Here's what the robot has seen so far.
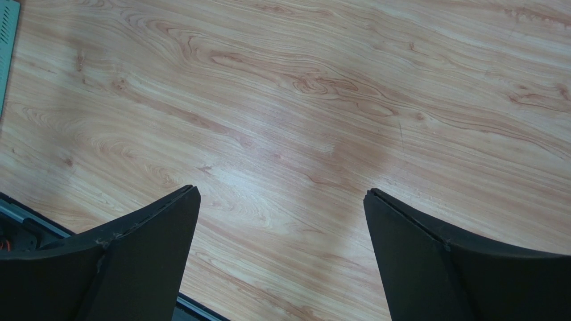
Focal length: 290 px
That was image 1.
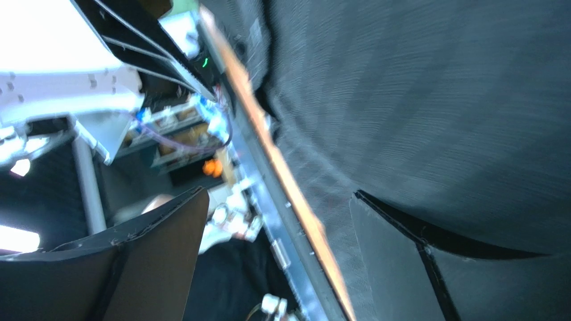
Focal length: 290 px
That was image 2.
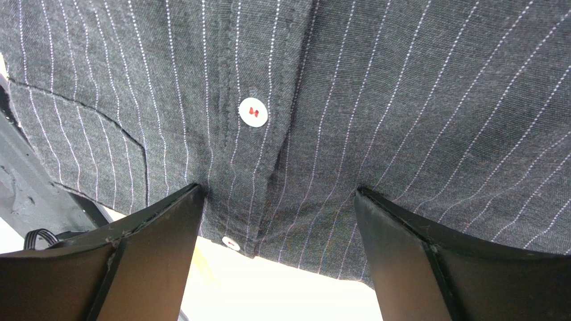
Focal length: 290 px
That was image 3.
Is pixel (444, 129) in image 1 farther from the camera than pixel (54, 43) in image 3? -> yes
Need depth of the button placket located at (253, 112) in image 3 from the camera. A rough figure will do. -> ~116 mm
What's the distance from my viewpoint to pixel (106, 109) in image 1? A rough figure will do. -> ~460 mm
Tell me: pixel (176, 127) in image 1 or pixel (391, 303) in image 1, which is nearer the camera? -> pixel (391, 303) in image 1
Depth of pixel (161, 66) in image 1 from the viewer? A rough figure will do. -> ~427 mm
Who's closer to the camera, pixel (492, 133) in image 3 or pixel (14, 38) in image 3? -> pixel (492, 133) in image 3
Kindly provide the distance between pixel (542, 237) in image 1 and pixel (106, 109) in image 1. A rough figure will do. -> ~613 mm
